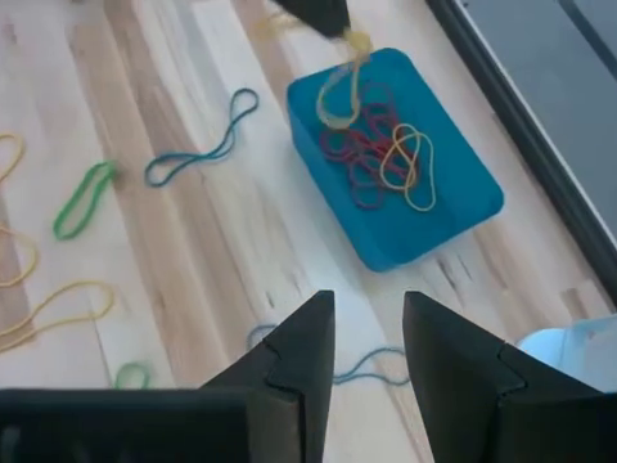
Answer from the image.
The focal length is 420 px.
How far away does the surface at 580,292 sit from the point where this was shot?
a) 39.4 cm b) 18.6 cm
a
Say the depth of the surface at 330,156.
a) 41.3 cm b) 123.1 cm c) 71.3 cm
a
Length of the straight line joining the surface at 330,156 and the surface at 384,147?
a) 8.0 cm b) 5.6 cm
b
Between the surface at 144,245 and the surface at 482,346, what's closest to the camera?
a) the surface at 144,245 b) the surface at 482,346
b
